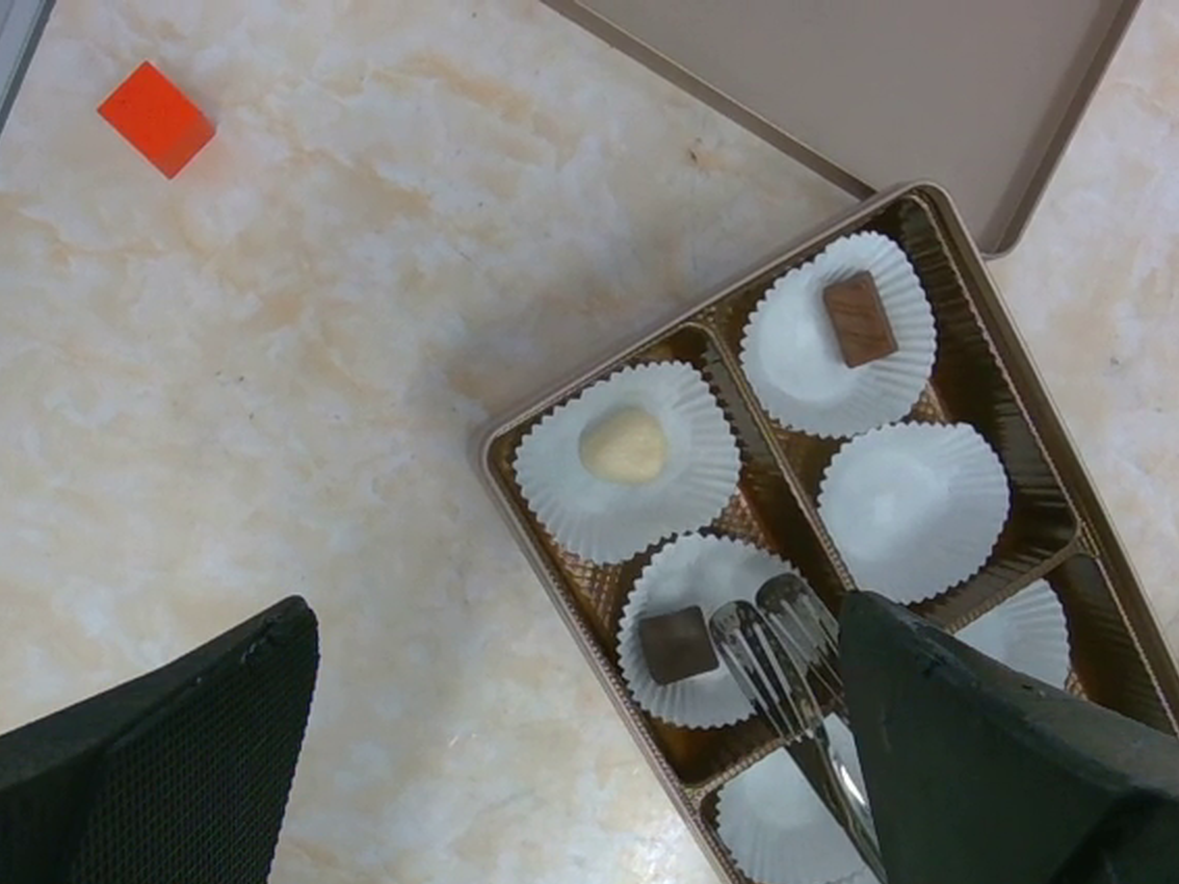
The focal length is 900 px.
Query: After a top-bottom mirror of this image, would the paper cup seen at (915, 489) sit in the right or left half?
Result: right
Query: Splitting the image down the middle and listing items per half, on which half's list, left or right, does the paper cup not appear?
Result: left
